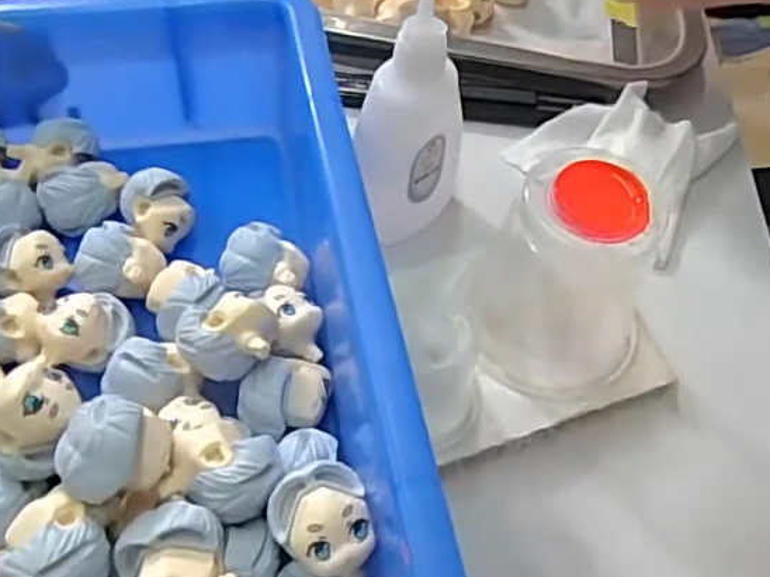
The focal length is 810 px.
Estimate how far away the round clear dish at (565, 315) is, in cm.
26.9
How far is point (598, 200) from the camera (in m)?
0.21
